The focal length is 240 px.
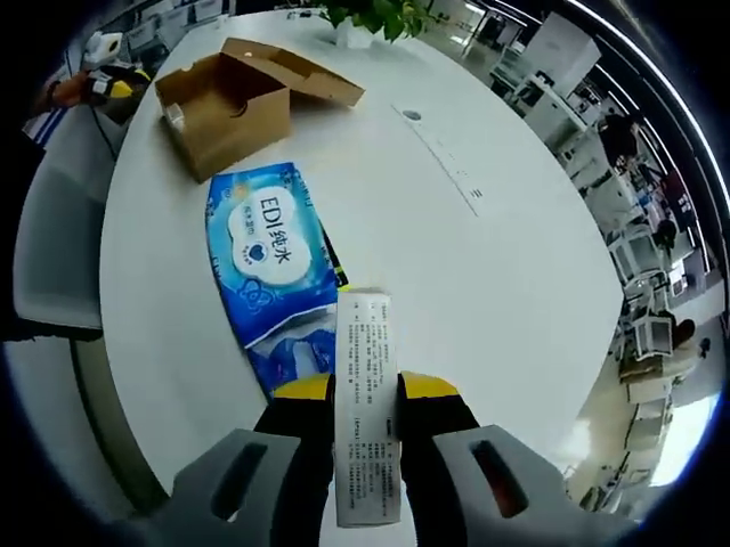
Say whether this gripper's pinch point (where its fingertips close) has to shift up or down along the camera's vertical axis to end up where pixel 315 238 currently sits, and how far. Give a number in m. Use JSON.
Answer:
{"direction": "up", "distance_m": 0.085}

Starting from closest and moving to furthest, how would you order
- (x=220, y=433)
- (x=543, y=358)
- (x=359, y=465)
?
(x=359, y=465)
(x=220, y=433)
(x=543, y=358)

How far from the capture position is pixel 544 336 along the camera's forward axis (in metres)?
0.301

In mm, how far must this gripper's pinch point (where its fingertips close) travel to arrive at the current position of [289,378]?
85

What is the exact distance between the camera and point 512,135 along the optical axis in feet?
1.715

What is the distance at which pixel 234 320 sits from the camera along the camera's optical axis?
0.183m

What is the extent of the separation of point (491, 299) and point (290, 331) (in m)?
0.259

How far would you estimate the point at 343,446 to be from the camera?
7.9 centimetres

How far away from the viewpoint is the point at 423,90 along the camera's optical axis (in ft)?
1.585

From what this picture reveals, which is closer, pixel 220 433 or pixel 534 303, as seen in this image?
pixel 220 433

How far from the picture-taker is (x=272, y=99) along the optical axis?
233 mm

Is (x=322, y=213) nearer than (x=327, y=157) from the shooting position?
Yes

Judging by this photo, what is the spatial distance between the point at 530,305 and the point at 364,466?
355mm

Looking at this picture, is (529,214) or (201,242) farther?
(529,214)

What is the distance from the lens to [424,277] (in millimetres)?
284

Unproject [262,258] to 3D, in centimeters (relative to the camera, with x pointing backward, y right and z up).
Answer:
(-20.7, -9.5, 1.0)

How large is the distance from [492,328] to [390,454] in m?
0.259

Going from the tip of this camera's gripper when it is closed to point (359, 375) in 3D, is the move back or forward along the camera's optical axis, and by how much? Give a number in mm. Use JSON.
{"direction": "back", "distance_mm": 31}

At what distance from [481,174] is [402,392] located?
0.431 meters

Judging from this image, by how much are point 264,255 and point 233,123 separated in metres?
0.180

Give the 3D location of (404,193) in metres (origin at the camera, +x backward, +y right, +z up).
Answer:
(-0.324, 0.054, 0.108)

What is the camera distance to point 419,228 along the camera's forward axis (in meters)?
0.308

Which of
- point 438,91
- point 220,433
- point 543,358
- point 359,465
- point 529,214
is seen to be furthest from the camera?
point 438,91

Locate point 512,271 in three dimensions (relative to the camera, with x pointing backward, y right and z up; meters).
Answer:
(-0.326, 0.228, -0.004)

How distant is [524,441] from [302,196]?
455 mm

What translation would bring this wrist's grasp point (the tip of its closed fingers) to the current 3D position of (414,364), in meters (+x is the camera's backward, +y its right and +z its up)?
(-0.117, 0.042, -0.048)

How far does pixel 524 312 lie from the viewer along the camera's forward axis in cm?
30.6
